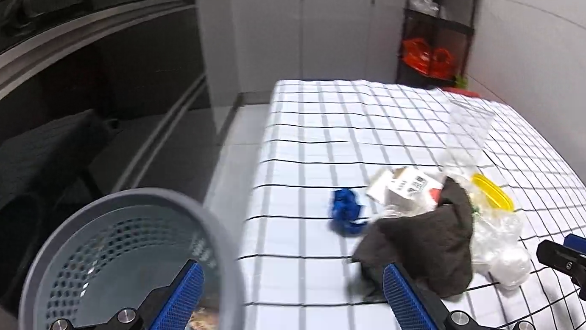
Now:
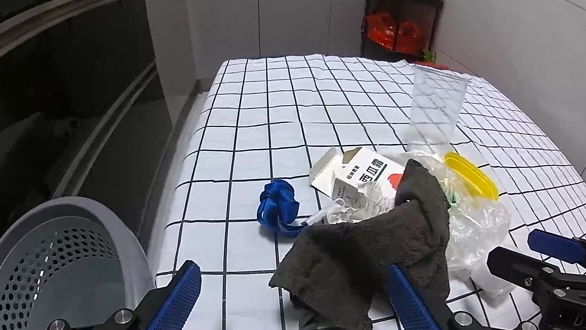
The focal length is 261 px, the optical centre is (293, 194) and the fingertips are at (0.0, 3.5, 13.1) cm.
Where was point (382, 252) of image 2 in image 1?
[428, 240]
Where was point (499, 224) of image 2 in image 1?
[512, 230]
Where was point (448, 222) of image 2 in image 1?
[472, 225]
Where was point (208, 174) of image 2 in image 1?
[282, 180]
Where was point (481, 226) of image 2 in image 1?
[498, 231]
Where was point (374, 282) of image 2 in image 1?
[419, 265]
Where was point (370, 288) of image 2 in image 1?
[416, 271]
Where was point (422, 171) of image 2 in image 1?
[455, 185]
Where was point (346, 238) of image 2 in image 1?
[403, 228]
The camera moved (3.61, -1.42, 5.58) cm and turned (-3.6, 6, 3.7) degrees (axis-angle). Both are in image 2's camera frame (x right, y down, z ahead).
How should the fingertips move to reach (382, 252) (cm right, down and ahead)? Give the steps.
Same point in image 1: (428, 240)
Lens distortion: significant, but it mostly cancels in the depth
With the camera's turn undone = (428, 240) rotated by (3.6, -6, -3.7) degrees = (396, 214)
Parallax in y = 214 − 252 = -38 px
Pixels from centre = 214 − 194 = 20 px
Depth = (focal length × move down − pixels from centre × move ahead) / parallax = (261 × (-1.42) − 20 × 5.58) / (-38) = (-370.62 − 111.6) / (-38) = -482.22 / (-38) = 12.7 cm
Right of the camera ≈ 4.6 cm
Down from the camera ≈ 3.0 cm
Offset = (right, down, depth) − fingertips = (4.6, 3.0, 12.7) − (0.0, 3.5, 13.1) = (4.6, -0.5, -0.4) cm
If I closed now, would that point be between the fingertips? maybe
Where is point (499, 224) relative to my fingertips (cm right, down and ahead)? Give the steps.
Same point in image 1: (512, 230)
Lens distortion: too large to triangulate
Depth ≈ 16.3 cm
Right of the camera ≈ 16.8 cm
Down from the camera ≈ 2.5 cm
Offset = (right, down, depth) − fingertips = (16.8, 2.5, 16.3) − (0.0, 3.5, 13.1) = (16.8, -1.0, 3.2) cm
If I closed now, would that point be between the fingertips? no
